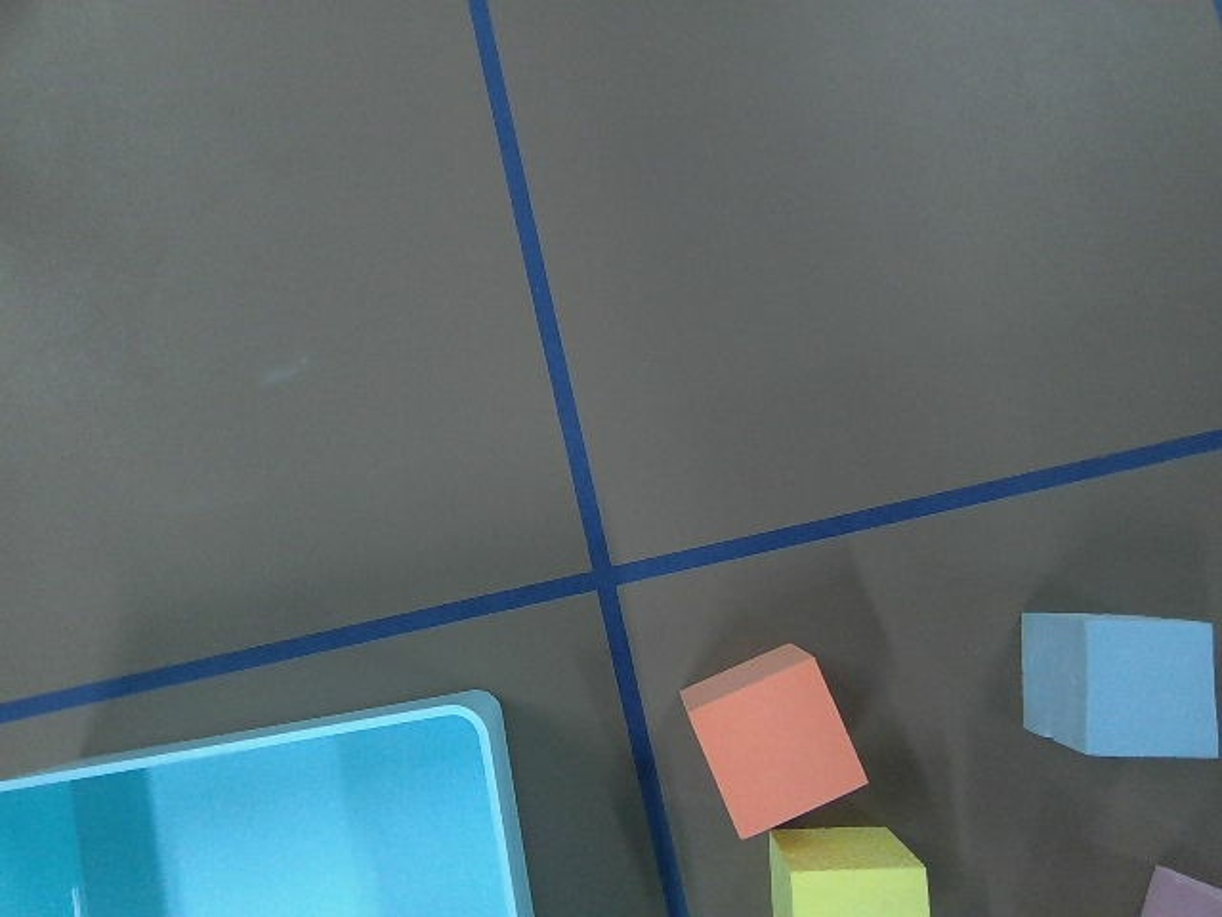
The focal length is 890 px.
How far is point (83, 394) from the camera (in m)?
0.469
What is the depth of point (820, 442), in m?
0.465
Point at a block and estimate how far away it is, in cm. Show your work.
Position in the image: (778, 749)
Edges: (741, 663), (804, 811)
Size in the image = sqrt((804 - 741)^2 + (811 - 663)^2) = 161 px
Real size ≈ 7.3 cm
Depth = focal length * real size / size in the image = 890 * 7.3 / 161 = 40.4 cm
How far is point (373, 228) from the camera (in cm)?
47.5
